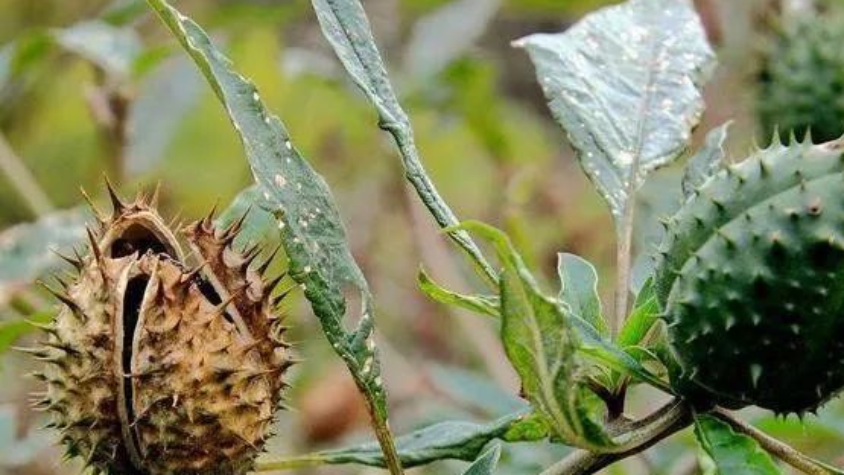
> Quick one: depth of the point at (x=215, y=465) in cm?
26.4 cm
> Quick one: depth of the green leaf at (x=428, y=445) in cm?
27.2 cm
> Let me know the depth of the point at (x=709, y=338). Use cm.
24.3 cm
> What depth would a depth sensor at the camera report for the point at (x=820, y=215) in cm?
23.8 cm
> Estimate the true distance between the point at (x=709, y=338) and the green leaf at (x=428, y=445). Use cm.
4.8 cm
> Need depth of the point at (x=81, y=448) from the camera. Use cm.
26.4 cm
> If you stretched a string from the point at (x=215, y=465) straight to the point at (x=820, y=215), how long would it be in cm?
8.6 cm
